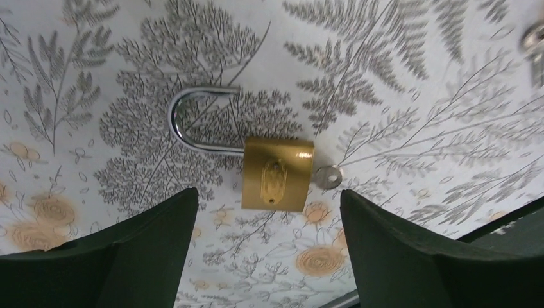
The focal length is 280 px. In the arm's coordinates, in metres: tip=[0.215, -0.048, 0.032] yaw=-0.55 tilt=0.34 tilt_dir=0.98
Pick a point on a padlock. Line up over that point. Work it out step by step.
Padlock: at (278, 158)
Where the gripper would land: (269, 180)
Error right in the picture ≈ 0.005 m
Error up in the picture ≈ 0.013 m
Picture right, in the arm's axes = (cos(yaw), sin(yaw)) = (cos(-0.55), sin(-0.55)) = (0.853, -0.523)
Picture up, in the arm's axes = (-sin(yaw), cos(yaw)) = (0.523, 0.853)
Move = error right × picture right + error up × picture up = 0.005 × (0.853, -0.523) + 0.013 × (0.523, 0.853) = (0.011, 0.008) m
Goal = tip + move = (0.215, -0.048) + (0.011, 0.008) = (0.226, -0.040) m
Length of the move = √(0.011² + 0.008²) = 0.014 m
Lined up before the move (within 0.02 m)? 0.014 < 0.02, so yes
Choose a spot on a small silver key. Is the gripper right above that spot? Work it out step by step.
Small silver key: at (529, 47)
Where the gripper would land: (269, 180)
Error right in the picture ≈ 0.130 m
Error up in the picture ≈ 0.070 m
Picture right, in the arm's axes = (cos(yaw), sin(yaw)) = (cos(-0.55), sin(-0.55)) = (0.853, -0.523)
Picture up, in the arm's axes = (-sin(yaw), cos(yaw)) = (0.523, 0.853)
Move = error right × picture right + error up × picture up = 0.130 × (0.853, -0.523) + 0.070 × (0.523, 0.853) = (0.148, -0.008) m
Goal = tip + move = (0.215, -0.048) + (0.148, -0.008) = (0.363, -0.056) m
Length of the move = √(0.148² + (-0.008)²) = 0.148 m
Lined up (within 0.02 m)? 0.148 ≥ 0.02, so no
